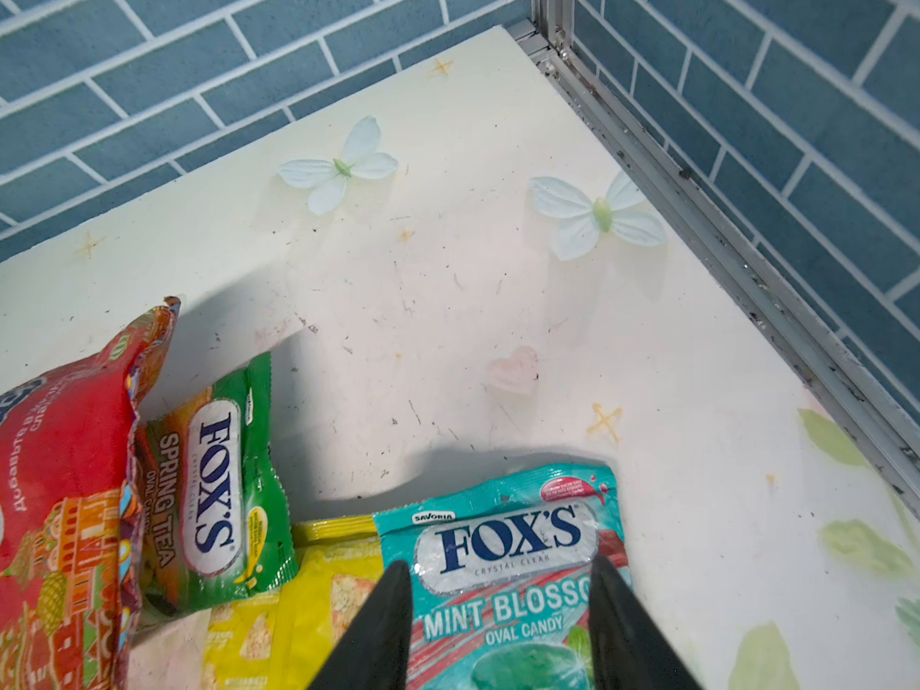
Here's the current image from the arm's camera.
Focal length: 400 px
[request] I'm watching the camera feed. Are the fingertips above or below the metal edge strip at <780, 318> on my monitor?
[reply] In the picture, the fingertips are below the metal edge strip at <780, 318>.
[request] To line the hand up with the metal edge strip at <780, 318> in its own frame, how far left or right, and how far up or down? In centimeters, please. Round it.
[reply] In the gripper's frame, pointing the fingers straight at the metal edge strip at <780, 318> calls for a shift of 21 centimeters right and 3 centimeters down.
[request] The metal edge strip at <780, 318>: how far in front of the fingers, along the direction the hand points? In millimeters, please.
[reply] Something like 207 millimeters.
